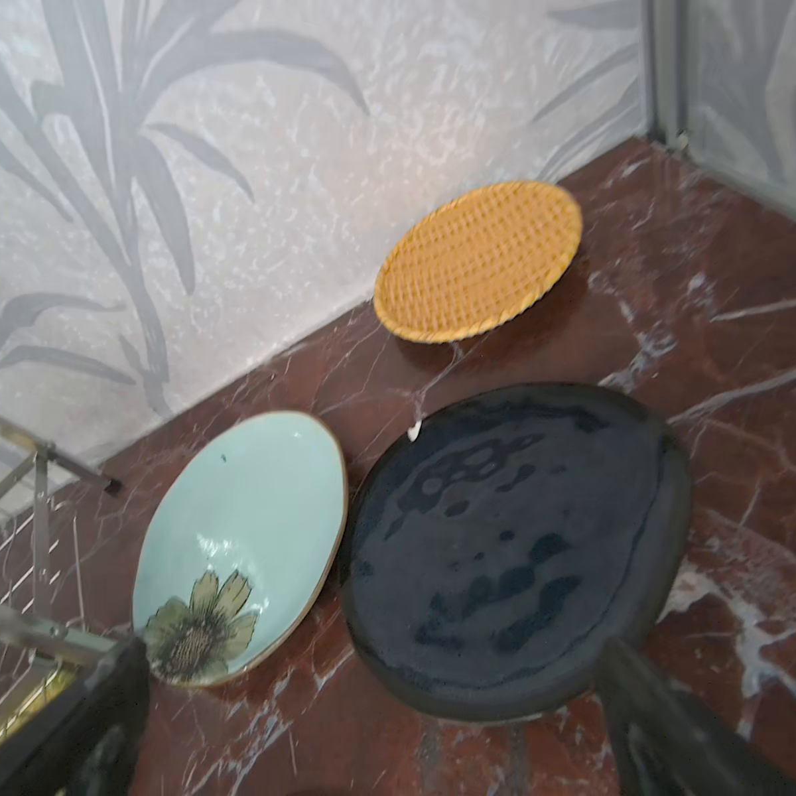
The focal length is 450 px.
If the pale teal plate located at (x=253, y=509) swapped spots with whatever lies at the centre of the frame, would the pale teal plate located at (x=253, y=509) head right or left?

right

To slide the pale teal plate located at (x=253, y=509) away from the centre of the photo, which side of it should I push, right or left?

right

